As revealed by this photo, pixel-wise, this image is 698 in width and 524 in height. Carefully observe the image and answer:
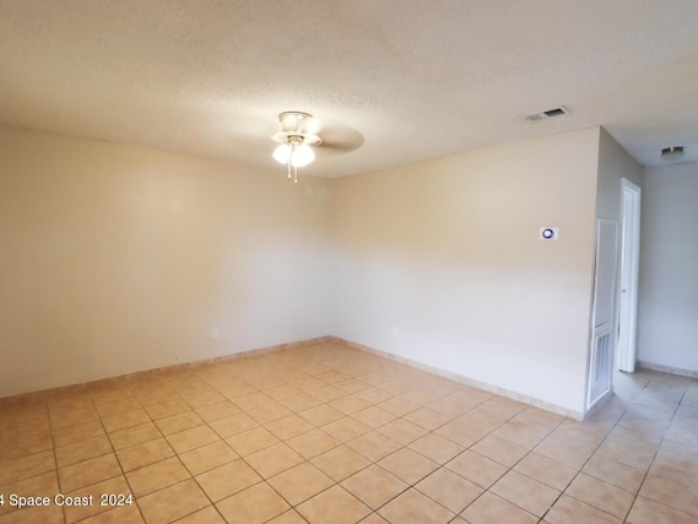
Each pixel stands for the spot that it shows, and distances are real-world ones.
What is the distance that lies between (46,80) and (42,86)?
5.0 inches

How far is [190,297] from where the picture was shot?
13.4 ft

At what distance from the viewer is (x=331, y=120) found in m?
2.81

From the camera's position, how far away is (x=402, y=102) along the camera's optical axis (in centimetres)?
244

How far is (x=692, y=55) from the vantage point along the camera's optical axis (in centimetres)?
178

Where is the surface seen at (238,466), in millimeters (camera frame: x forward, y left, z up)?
(2297, 703, -1305)

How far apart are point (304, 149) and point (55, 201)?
237cm

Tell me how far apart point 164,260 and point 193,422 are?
1.80 metres

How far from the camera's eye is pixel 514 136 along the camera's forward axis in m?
3.14

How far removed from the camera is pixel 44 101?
2.52 m

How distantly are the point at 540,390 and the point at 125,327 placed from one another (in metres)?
4.04

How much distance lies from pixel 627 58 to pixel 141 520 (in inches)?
134

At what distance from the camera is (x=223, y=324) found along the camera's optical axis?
4.34 meters

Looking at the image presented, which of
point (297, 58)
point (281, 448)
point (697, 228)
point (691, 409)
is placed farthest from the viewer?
point (697, 228)

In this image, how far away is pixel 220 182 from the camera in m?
4.23

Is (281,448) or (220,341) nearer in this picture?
(281,448)

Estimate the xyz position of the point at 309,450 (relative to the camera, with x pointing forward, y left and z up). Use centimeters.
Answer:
(249, 27, -131)

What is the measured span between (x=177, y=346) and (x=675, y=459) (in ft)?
14.5

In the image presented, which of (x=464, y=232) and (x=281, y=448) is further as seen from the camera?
(x=464, y=232)

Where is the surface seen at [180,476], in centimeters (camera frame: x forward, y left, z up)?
(219, 102, -130)

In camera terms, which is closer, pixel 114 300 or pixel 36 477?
pixel 36 477

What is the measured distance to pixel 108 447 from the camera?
2.49 meters

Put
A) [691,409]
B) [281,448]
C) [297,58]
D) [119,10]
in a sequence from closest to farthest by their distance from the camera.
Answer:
[119,10] → [297,58] → [281,448] → [691,409]
